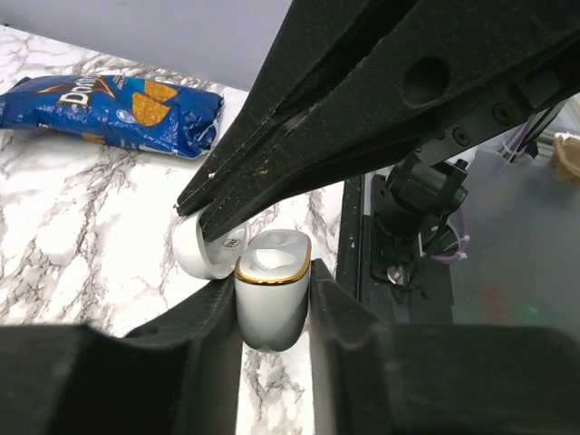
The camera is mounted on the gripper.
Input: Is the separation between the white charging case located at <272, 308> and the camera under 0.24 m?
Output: Yep.
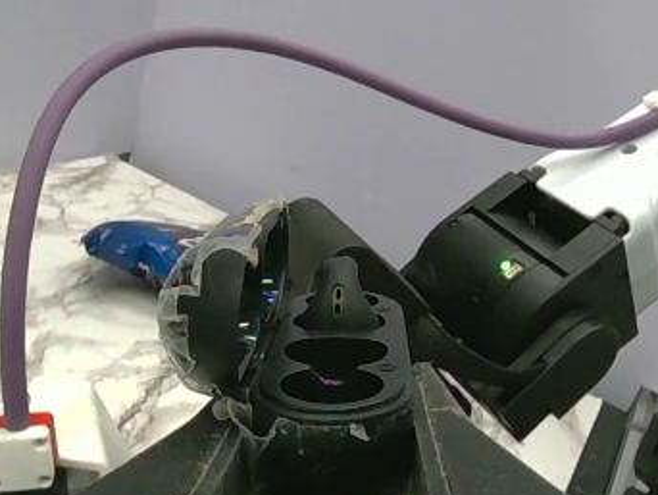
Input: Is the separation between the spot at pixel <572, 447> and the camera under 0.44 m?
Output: Nope.
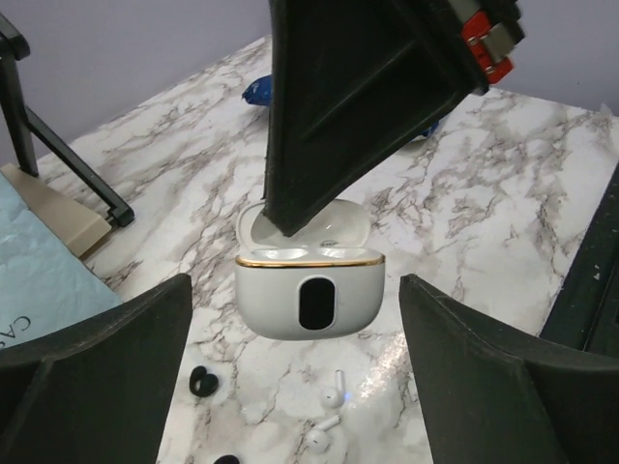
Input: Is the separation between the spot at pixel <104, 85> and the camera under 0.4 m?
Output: Nope.
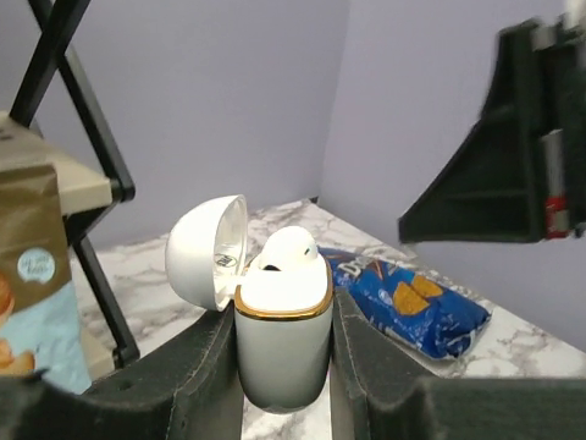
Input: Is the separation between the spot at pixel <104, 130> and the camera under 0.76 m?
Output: Yep.
